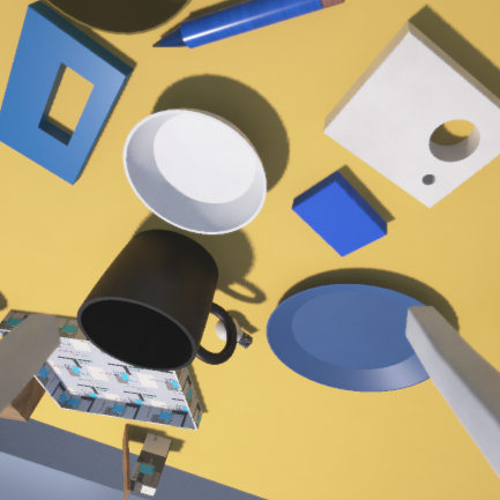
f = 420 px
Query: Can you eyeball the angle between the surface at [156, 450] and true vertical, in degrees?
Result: 0 degrees
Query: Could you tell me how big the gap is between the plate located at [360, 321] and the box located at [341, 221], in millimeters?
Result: 29 mm
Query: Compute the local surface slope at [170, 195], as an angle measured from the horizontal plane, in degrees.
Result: 60 degrees
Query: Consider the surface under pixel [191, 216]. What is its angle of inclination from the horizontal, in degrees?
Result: 64 degrees
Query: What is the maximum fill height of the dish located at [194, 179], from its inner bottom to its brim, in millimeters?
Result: 22 mm
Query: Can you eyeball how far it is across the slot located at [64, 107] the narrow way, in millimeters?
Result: 22 mm
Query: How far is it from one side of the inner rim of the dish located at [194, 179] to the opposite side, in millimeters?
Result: 95 mm
